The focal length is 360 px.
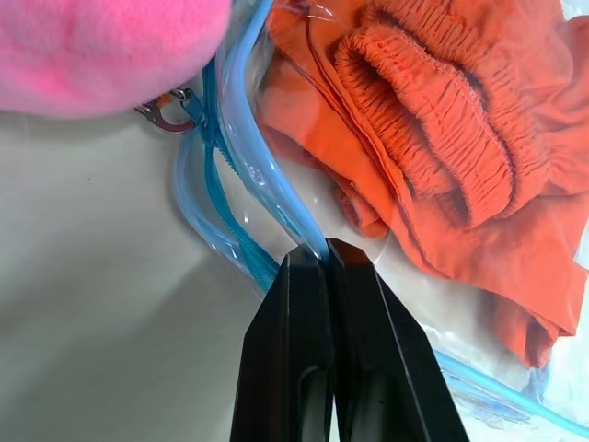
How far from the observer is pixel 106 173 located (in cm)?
10.6

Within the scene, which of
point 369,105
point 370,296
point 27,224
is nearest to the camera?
point 370,296

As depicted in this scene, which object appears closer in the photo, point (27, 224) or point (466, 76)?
point (27, 224)

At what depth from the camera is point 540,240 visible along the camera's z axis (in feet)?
0.475

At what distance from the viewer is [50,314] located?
9.2cm

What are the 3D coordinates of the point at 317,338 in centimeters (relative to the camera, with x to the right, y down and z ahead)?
(0.5, 2.0, 6.1)

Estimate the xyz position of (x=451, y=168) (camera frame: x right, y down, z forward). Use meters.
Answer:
(0.057, -0.019, 0.128)

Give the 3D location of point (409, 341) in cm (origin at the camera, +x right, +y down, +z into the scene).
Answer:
(2.1, 2.1, 6.3)

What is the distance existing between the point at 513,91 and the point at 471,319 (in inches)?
3.68

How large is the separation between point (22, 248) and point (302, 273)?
74 mm

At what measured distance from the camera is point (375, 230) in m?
0.136

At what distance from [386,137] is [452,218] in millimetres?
46

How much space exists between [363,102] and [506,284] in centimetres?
9.3

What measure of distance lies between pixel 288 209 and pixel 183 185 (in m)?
0.043

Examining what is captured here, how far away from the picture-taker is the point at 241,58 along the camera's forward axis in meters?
0.086

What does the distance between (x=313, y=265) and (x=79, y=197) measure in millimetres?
71

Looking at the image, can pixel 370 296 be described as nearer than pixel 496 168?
Yes

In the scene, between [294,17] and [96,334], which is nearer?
[96,334]

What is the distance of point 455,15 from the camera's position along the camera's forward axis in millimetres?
122

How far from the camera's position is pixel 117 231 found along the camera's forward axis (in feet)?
0.340

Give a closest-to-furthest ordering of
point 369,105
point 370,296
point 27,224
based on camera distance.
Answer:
point 370,296
point 27,224
point 369,105

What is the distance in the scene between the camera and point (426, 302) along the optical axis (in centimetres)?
15.2

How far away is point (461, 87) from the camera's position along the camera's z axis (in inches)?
4.68
